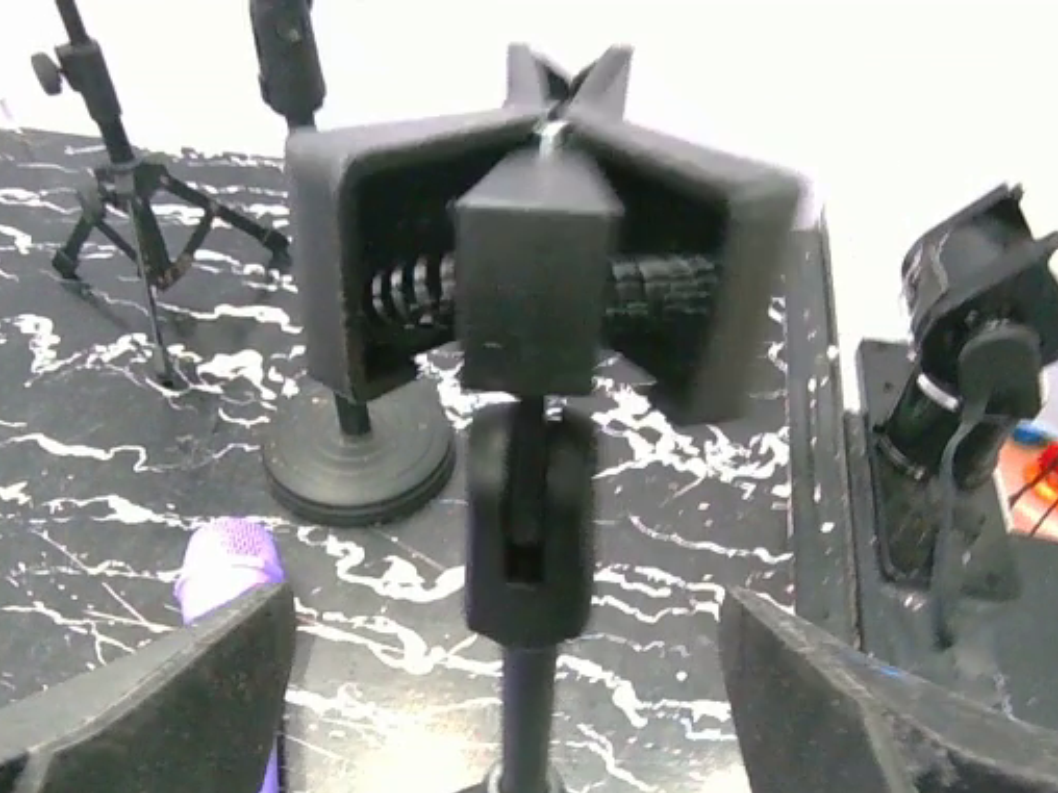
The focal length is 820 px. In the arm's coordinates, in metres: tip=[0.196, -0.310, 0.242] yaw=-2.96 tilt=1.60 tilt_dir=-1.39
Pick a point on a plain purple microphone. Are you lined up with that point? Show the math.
Plain purple microphone: pixel (232, 560)
Spot straight below the gripper: (505, 605)
Error right in the image ≈ -0.122 m
Error up in the image ≈ 0.138 m
Image right, in the arm's axes = (cos(yaw), sin(yaw)) = (cos(-2.96), sin(-2.96)) = (-0.984, -0.181)
Image up, in the arm's axes = (-sin(yaw), cos(yaw)) = (0.181, -0.984)
Move = error right × image right + error up × image up = -0.122 × (-0.984, -0.181) + 0.138 × (0.181, -0.984) = (0.145, -0.114) m
New position = tip + move = (0.196, -0.310) + (0.145, -0.114) = (0.341, -0.424) m
Distance to move = √(0.145² + (-0.114)²) = 0.184 m
Lined up (within 0.02 m)? 0.184 ≥ 0.02, so no
